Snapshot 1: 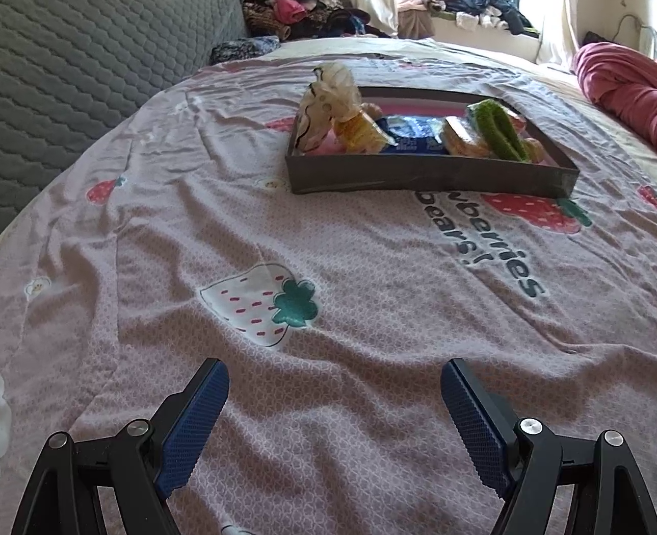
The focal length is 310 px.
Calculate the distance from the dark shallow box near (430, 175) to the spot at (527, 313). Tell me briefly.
Just about 15.4 cm.

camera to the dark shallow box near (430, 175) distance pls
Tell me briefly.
26.3 cm from the camera.

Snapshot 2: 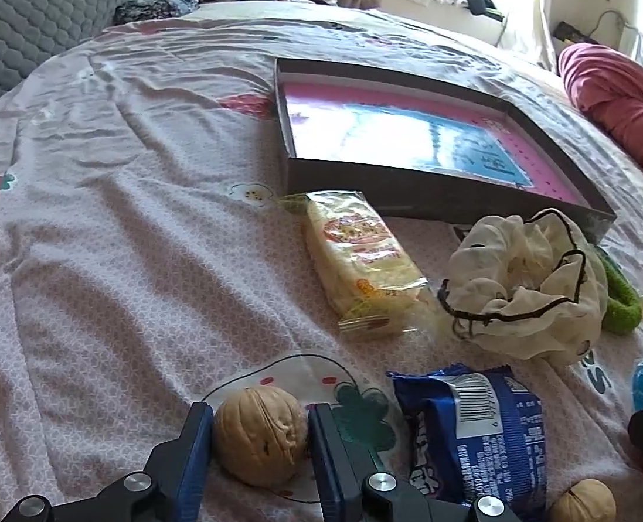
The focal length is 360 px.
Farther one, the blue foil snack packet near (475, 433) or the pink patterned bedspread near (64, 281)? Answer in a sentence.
The pink patterned bedspread is further away.

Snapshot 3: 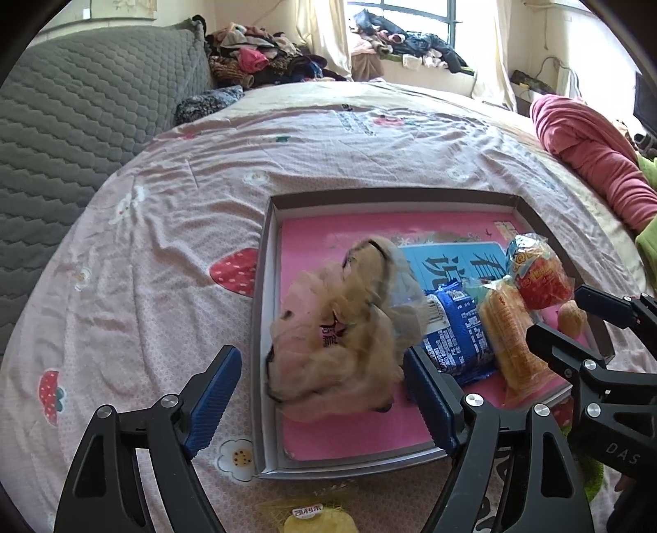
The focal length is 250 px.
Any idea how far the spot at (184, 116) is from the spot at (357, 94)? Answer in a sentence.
It's about 66.8 cm.

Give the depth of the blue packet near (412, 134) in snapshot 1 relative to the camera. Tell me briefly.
Somewhere near 29.4 cm.

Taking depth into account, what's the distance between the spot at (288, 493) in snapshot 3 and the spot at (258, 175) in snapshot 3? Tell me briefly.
About 33.2 cm, straight-line.

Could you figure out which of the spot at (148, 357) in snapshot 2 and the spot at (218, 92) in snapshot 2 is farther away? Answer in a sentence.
The spot at (218, 92) in snapshot 2 is further.

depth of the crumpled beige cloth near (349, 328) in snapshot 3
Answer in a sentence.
I'd estimate 13.1 cm.

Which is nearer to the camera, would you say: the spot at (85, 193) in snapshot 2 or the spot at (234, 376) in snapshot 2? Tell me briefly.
Closer: the spot at (234, 376) in snapshot 2

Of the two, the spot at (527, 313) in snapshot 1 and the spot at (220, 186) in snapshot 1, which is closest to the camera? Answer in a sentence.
The spot at (527, 313) in snapshot 1 is in front.

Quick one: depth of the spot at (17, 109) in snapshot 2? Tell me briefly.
About 29.4 cm from the camera.

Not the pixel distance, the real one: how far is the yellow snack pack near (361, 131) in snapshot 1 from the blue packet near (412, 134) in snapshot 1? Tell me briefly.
About 5.5 cm apart.

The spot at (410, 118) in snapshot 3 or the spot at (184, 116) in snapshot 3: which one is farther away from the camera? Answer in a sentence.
I'd go with the spot at (184, 116) in snapshot 3.

